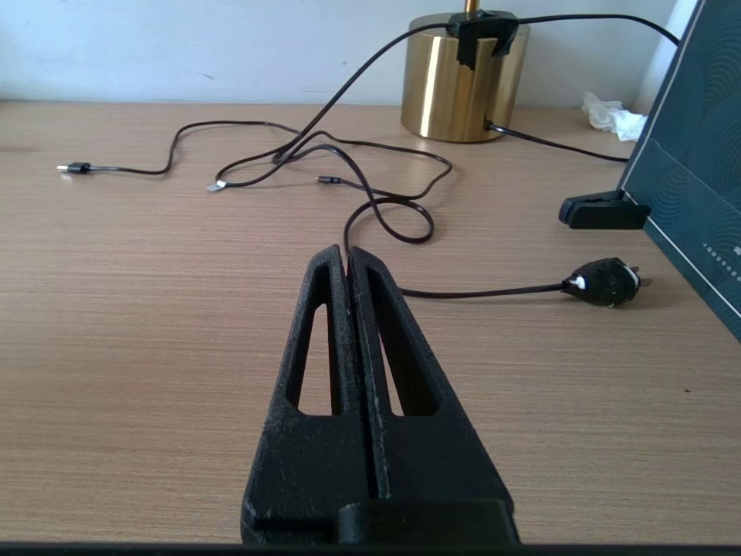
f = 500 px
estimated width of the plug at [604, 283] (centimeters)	4.2
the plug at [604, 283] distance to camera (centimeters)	33.5
